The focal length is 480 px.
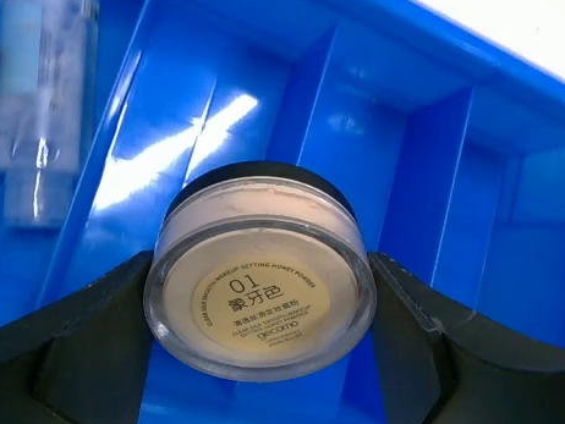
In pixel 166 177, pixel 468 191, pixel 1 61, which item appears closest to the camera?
pixel 1 61

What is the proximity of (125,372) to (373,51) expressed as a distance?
226 mm

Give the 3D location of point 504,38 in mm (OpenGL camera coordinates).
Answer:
(155, 121, -332)

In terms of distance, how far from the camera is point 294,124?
0.232m

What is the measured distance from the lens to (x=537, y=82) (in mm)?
226

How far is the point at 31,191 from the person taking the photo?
0.193 metres

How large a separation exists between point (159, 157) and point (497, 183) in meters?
0.219

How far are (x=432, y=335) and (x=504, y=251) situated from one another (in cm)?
25.0

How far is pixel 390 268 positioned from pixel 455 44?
0.453 ft

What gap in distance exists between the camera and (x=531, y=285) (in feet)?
0.909

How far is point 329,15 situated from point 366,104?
7.7 centimetres

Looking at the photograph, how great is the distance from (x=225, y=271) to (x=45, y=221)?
119mm

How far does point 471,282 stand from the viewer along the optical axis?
1.003 ft

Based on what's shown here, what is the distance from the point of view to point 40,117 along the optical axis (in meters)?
0.191

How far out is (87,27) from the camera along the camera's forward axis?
0.671ft

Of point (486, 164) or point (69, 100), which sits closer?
point (69, 100)

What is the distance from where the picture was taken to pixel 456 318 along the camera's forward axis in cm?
9.0

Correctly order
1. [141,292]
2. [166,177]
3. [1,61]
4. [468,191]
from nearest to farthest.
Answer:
[141,292] < [1,61] < [166,177] < [468,191]

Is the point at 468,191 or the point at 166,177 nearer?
the point at 166,177

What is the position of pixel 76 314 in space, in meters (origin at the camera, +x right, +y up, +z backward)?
(-0.037, -0.018, -0.085)

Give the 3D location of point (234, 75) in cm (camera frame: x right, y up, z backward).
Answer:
(-2.6, 7.4, -25.8)

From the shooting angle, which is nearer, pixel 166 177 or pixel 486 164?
pixel 166 177

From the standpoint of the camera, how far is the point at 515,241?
0.296m
